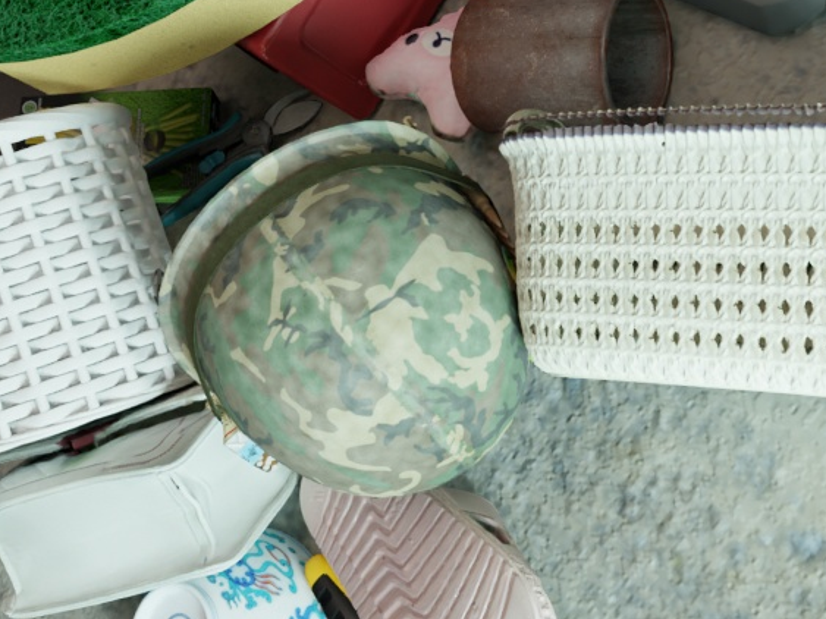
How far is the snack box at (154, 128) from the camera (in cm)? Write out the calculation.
Edge pixels: (20, 110), (222, 110)
True size ~ 14.9 cm
Apparent size = 222 - 20 = 202 px
Focal length ~ 1350 px
Depth = focal length * true size / apparent size = 1350 * 14.9 / 202 = 99.6 cm
